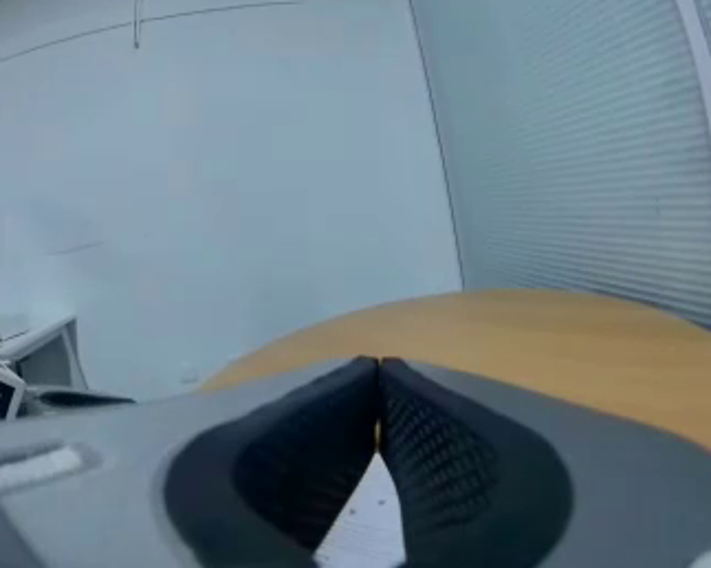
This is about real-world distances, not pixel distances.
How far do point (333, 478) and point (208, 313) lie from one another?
5.386 feet

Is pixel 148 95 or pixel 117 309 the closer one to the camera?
pixel 148 95

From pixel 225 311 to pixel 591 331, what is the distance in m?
1.476

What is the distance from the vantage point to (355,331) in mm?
899

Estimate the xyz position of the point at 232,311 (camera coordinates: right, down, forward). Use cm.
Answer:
(-58.8, 14.5, 159.8)

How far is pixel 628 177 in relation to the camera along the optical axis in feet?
1.925

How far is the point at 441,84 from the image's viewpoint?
3.970ft

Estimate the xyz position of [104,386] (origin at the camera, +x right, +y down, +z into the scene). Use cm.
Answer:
(-130.0, 59.7, 158.2)

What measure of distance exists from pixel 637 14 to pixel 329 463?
876 millimetres

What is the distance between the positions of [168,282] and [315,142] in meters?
0.984

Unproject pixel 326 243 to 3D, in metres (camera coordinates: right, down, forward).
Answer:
(-0.138, -0.190, 1.584)

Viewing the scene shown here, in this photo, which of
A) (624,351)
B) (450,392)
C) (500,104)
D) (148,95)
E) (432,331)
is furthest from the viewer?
(148,95)

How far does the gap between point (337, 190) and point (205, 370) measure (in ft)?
3.652

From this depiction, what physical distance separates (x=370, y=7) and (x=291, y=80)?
0.629 meters

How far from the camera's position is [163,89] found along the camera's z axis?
133.2cm

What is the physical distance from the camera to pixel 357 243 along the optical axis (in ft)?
5.260

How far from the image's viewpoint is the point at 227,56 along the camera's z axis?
52.89 inches

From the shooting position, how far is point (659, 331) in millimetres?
498

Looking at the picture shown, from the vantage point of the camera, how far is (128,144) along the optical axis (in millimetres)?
1362

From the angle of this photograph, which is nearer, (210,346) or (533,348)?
(533,348)

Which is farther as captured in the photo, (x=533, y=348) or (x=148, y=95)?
(x=148, y=95)

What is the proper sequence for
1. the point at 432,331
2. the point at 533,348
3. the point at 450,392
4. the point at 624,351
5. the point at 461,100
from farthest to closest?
the point at 461,100
the point at 432,331
the point at 533,348
the point at 624,351
the point at 450,392

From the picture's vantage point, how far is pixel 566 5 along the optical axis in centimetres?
53.4
